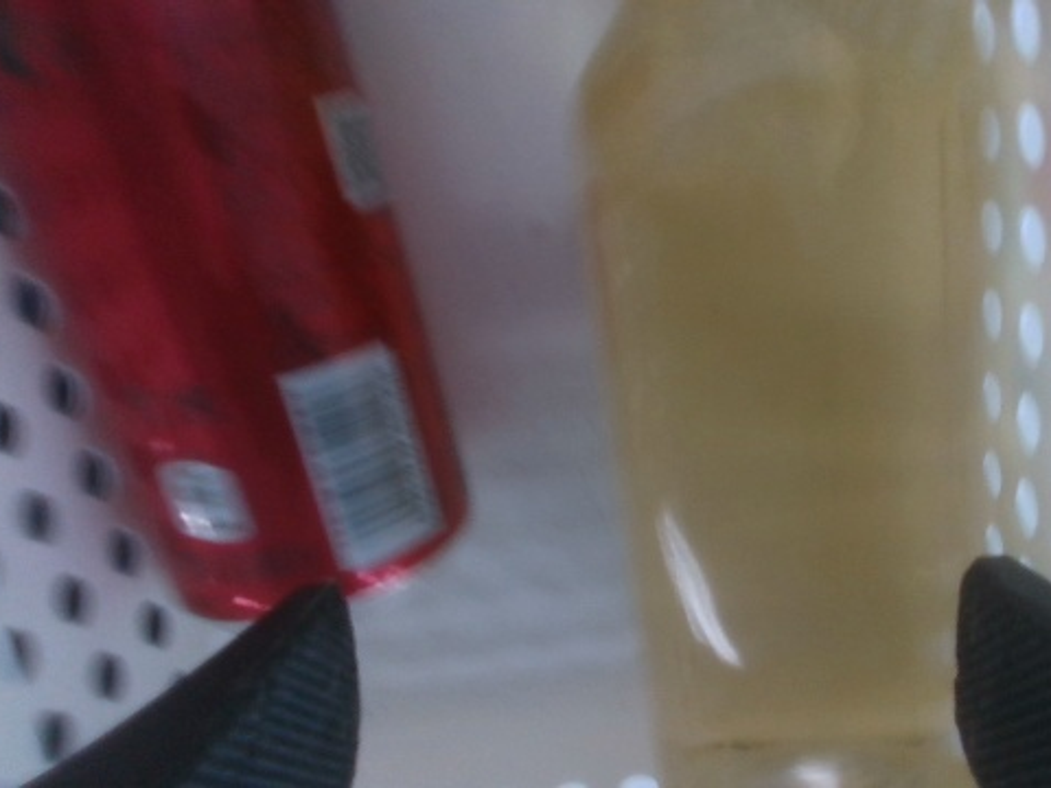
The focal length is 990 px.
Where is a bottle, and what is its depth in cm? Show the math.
Pixel: (776, 117)
Edges: (614, 396), (976, 389)
Size in the image = √((976 - 614)² + (396 - 389)²) = 362 px
True size ≈ 8.0 cm
Distance from the camera = focal length · true size / size in the image = 990 · 8.0 / 362 = 21.9 cm
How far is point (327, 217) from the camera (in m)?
0.175
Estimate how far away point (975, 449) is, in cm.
22.3
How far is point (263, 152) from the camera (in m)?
0.167
